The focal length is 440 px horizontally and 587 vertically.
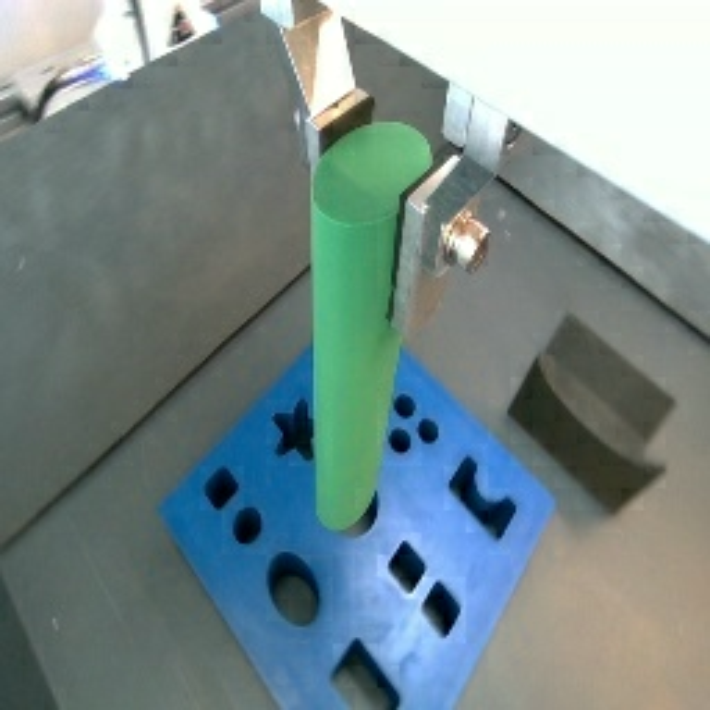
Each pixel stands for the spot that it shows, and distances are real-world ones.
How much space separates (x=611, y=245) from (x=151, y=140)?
21.15 inches

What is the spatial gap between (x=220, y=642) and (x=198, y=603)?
31 millimetres

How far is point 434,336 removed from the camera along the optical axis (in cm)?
48.7

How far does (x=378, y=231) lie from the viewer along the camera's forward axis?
0.119 m

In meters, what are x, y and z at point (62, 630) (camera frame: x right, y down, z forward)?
(-0.227, 0.164, 0.344)

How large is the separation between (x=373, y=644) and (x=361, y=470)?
0.154 meters

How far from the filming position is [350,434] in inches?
7.05

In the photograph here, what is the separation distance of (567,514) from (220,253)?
391 millimetres

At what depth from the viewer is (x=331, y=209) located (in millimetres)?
119

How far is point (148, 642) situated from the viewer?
0.343 m

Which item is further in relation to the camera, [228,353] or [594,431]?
[228,353]

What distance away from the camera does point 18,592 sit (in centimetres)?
35.5

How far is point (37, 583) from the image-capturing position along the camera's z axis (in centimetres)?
35.8

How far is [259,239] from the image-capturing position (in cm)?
47.7

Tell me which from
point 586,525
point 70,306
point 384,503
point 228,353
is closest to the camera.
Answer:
point 384,503

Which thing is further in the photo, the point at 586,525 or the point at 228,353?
the point at 228,353

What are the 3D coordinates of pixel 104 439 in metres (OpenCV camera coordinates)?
(-0.226, 0.057, 0.402)
